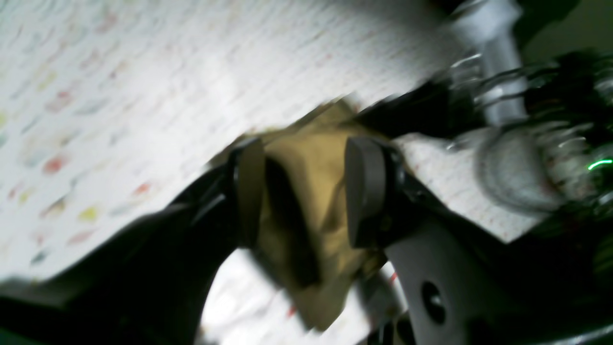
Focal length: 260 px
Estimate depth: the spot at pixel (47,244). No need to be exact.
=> About 17 centimetres
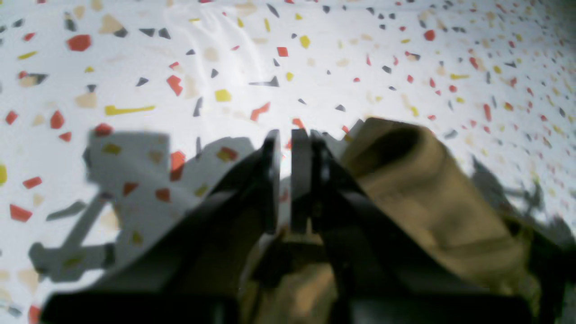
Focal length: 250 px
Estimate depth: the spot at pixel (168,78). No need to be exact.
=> About 16 centimetres
